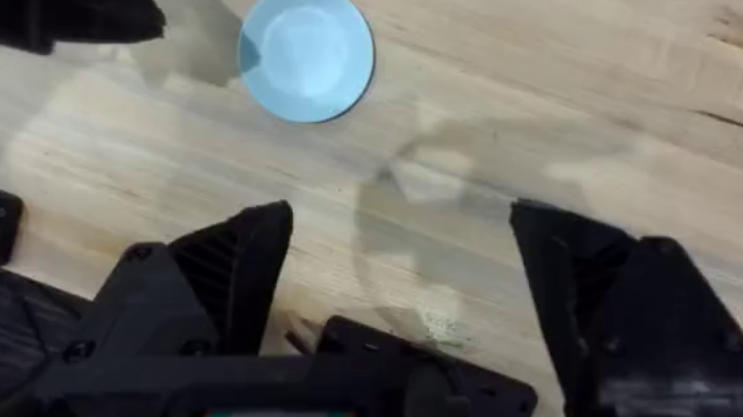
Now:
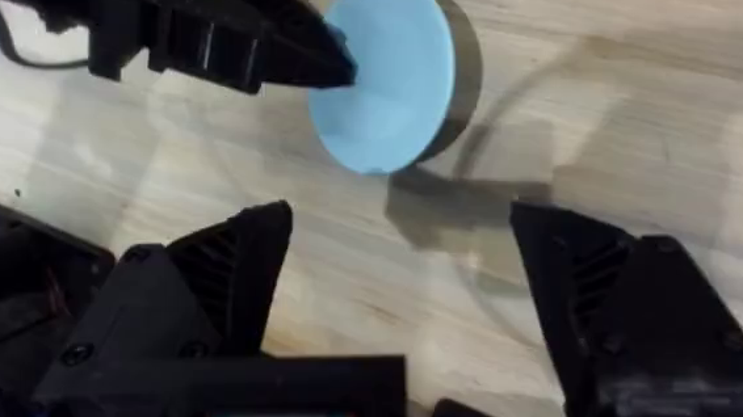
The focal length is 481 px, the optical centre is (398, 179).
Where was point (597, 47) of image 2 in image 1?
[459, 65]
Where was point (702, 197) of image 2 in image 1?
[514, 165]
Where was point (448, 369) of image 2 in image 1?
[340, 292]
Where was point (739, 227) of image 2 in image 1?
[533, 185]
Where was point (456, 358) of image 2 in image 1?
[347, 283]
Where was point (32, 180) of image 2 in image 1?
out of view
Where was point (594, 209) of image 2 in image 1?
[450, 171]
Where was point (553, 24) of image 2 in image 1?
[433, 46]
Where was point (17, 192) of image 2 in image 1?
out of view
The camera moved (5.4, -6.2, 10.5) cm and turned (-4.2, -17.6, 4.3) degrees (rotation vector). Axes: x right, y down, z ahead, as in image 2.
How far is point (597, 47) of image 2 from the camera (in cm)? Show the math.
Same point in image 1: (459, 65)
Lens distortion: small
Without the rotation = (459, 65) rotated by (4.2, 17.6, -4.3) degrees = (612, 4)
Parallax in y = 4 - 47 = -43 px
Pixels from centre = 4 - 179 = -175 px
Depth = (focal length × move down - pixels from centre × move ahead) / parallax = (481 × (-6.2) - (-175) × 10.5) / (-43) = (-2982.2 - (-1837.5)) / (-43) = -1144.7 / (-43) = 26.6 cm
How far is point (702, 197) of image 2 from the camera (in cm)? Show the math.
Same point in image 1: (514, 165)
Lens distortion: small
Without the rotation = (514, 165) rotated by (4.2, 17.6, -4.3) degrees = (687, 109)
Parallax in y = 109 - 197 = -88 px
Pixels from centre = 109 - 179 = -70 px
Depth = (focal length × move down - pixels from centre × move ahead) / parallax = (481 × (-6.2) - (-70) × 10.5) / (-88) = (-2982.2 - (-735)) / (-88) = -2247.2 / (-88) = 25.5 cm
